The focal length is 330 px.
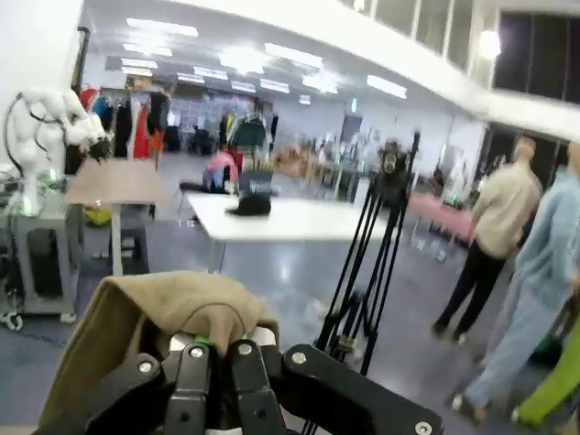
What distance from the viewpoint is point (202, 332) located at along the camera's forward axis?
111 mm

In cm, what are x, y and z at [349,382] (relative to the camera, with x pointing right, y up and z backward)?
(1.7, -4.7, -8.6)

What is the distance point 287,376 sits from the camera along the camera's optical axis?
0.301ft

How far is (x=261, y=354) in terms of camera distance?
0.098 meters

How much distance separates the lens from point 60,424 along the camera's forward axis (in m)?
0.062

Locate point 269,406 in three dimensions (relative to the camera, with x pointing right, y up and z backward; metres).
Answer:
(-0.005, -0.048, -0.075)

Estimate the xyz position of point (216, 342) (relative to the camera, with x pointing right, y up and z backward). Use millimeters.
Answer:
(-24, -42, -103)

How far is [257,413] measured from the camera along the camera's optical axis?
73 mm

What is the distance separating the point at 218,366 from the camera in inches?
3.77

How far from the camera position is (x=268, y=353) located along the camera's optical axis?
0.334 ft

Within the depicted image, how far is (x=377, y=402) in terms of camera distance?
0.077m

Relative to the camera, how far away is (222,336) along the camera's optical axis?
0.106 metres
